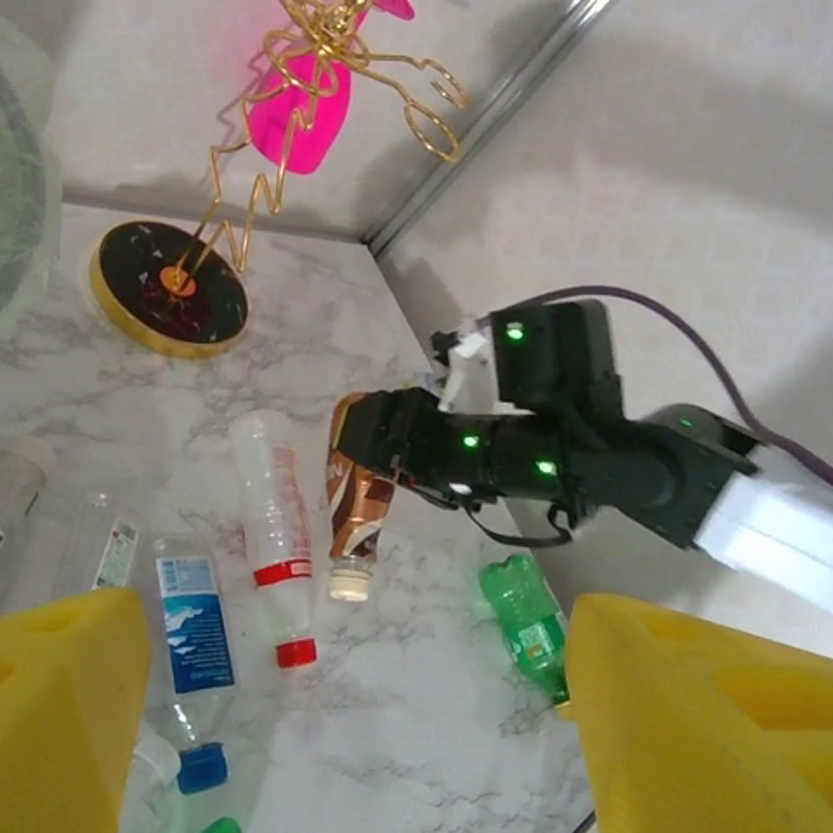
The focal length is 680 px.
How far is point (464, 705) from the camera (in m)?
0.610
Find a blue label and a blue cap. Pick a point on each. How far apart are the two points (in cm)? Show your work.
Blue label: pixel (190, 603), depth ≈ 44.8 cm
Blue cap: pixel (205, 762), depth ≈ 41.6 cm
Offset in the image plane ≈ 9.2 cm
Depth offset = 44.8 - 41.6 = 3.2 cm
Distance = √(offset in the image plane² + depth offset²) = √(9.2² + 3.2²) = 9.7 cm
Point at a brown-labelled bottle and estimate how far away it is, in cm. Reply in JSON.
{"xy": [360, 495], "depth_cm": 50.2}
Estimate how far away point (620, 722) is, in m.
0.078
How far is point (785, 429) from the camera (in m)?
0.654
